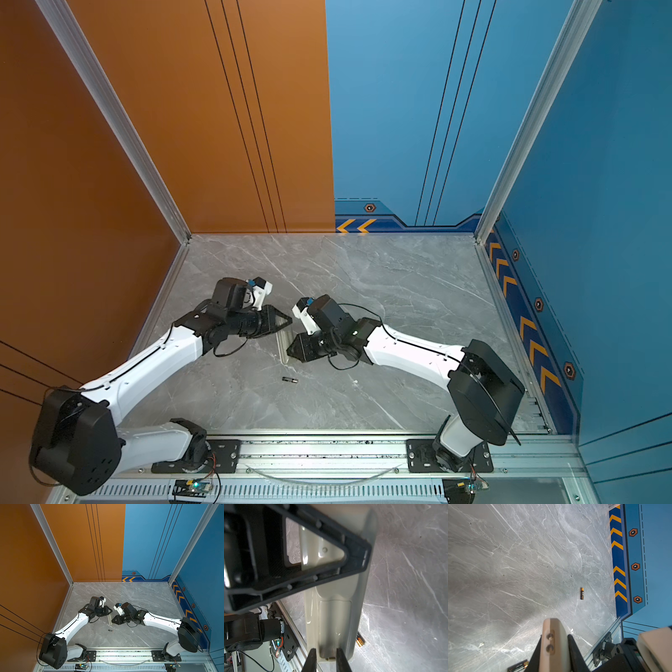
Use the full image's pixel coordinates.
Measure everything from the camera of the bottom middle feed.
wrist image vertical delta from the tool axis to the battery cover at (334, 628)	up 0.02 m
